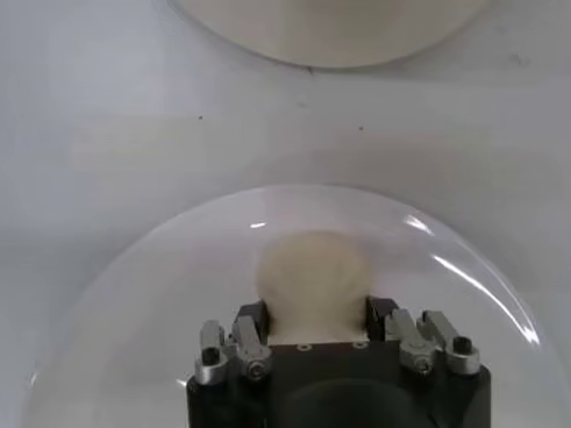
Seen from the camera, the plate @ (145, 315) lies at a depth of 22.7 cm.
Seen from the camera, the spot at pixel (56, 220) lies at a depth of 24.7 cm.
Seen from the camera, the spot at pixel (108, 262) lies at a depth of 24.4 cm.
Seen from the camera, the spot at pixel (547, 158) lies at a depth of 27.2 cm.
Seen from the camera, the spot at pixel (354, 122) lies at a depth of 27.0 cm.
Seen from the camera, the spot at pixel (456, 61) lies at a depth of 28.3 cm.
